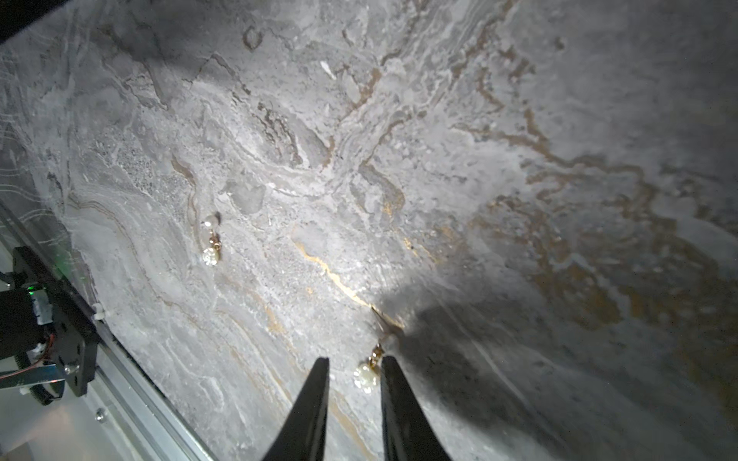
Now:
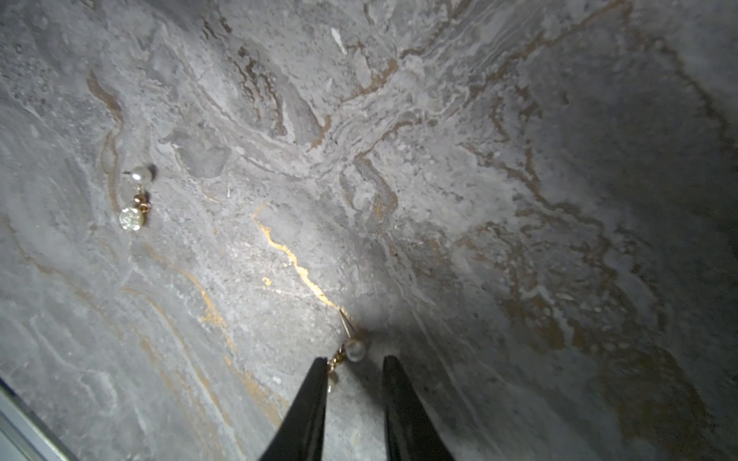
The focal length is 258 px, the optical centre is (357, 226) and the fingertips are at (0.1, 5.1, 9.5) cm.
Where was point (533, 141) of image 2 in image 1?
[530, 100]
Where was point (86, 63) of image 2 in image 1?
[169, 150]
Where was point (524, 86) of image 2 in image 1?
[508, 47]
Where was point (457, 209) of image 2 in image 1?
[463, 191]
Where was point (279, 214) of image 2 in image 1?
[309, 231]
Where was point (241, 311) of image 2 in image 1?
[294, 318]
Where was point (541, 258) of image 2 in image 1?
[567, 223]
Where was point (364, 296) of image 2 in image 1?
[390, 292]
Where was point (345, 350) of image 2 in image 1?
[381, 344]
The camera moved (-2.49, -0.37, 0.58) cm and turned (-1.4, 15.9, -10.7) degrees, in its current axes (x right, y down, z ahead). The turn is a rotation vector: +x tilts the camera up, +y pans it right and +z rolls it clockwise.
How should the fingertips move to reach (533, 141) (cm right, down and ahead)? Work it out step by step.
In image 1: (530, 100)
Lens distortion: small
Corrected for the turn = (530, 100) rotated by (1.4, -15.9, 10.7) degrees = (459, 134)
Parallax in x = 459 - 533 = -74 px
Pixels from centre = 459 - 357 = 102 px
Depth = (focal length * move right - pixels from centre * move ahead) / parallax = (258 * (-2.49) - 102 * 0.58) / (-74) = (-642.42 - 59.16) / (-74) = -701.58 / (-74) = 9.5 cm
Right of the camera: about 6.5 cm
Down from the camera: about -2.9 cm
From the fingertips = (right, down, depth) - fingertips = (6.5, -2.9, 9.5) - (0.1, 5.1, 9.5) = (6.4, -8.0, 0.0) cm
Is that point where the fingertips would close? no
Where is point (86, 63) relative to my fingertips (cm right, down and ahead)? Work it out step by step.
In image 1: (169, 150)
Lens distortion: small
Corrected for the turn = (169, 150) rotated by (1.4, -15.9, 10.7) degrees = (51, 67)
Parallax in x = 51 - 86 = -35 px
Pixels from centre = 51 - 357 = -306 px
Depth = (focal length * move right - pixels from centre * move ahead) / parallax = (258 * (-2.49) - (-306) * 0.58) / (-35) = (-642.42 - (-177.48)) / (-35) = -464.94 / (-35) = 13.3 cm
Right of the camera: about -14.0 cm
Down from the camera: about -7.8 cm
From the fingertips = (right, down, depth) - fingertips = (-14.0, -7.8, 13.3) - (0.1, 5.1, 9.5) = (-14.1, -12.9, 3.8) cm
Is that point where the fingertips would close? no
